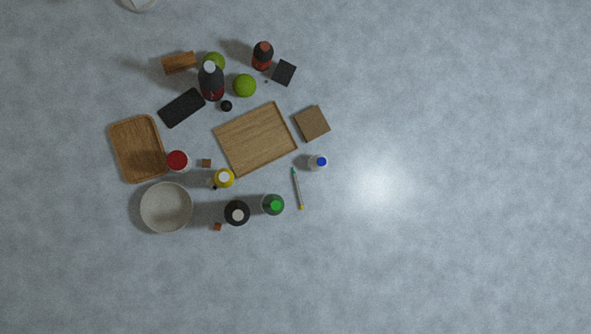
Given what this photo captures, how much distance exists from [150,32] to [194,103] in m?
0.273

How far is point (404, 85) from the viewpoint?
5.284 ft

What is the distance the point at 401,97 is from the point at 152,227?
3.127 ft

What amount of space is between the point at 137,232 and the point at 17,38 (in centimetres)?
71.7

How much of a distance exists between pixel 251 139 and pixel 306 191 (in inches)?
10.03

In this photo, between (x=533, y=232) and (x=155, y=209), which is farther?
(x=533, y=232)

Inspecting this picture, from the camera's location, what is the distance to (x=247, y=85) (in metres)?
1.454

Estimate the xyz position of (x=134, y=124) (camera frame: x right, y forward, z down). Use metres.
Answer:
(-0.519, 1.462, -0.136)

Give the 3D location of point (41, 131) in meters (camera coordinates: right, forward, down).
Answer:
(-0.798, 1.422, -0.113)

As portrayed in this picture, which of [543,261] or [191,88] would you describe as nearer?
[191,88]

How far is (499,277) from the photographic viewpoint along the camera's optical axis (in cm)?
162.5

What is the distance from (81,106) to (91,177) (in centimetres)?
22.9

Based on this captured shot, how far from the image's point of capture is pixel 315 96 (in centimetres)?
156.0

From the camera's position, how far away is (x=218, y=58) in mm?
1452

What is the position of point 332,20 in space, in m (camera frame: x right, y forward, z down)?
(0.130, 1.584, -0.513)

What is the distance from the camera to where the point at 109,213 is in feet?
4.720

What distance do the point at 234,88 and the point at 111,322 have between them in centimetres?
83.6

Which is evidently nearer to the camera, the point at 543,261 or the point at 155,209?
the point at 155,209

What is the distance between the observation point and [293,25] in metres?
1.562

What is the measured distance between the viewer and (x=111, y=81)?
146.1 cm

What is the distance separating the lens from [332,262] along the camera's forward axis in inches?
60.52
